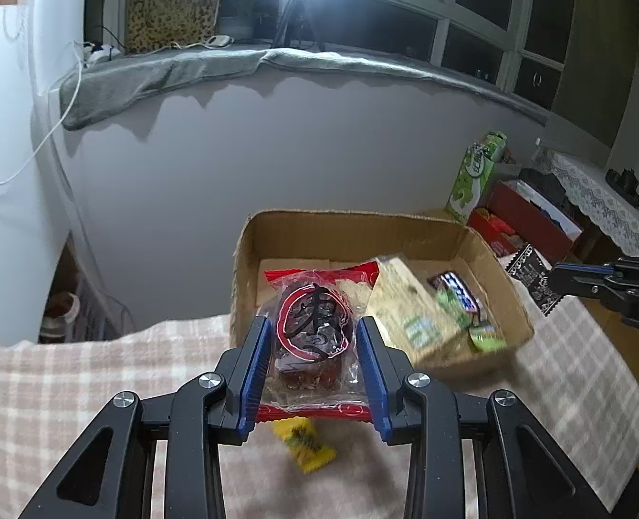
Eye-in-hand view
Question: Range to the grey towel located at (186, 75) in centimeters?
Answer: Somewhere near 41.0 cm.

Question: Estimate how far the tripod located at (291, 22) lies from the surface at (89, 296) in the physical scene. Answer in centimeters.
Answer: I'd say 86.1 cm.

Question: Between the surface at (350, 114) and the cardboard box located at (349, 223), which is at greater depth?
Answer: The surface at (350, 114) is more distant.

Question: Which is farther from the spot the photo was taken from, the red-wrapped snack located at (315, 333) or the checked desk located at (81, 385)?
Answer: The checked desk, by depth.

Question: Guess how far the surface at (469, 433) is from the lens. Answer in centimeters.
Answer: About 6.4 cm.

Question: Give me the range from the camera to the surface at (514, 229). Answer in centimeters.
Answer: Roughly 75.9 cm from the viewpoint.

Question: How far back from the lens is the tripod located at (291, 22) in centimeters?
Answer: About 53.0 cm from the camera.

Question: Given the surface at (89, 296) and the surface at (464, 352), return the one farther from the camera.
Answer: The surface at (89, 296), I'd say.

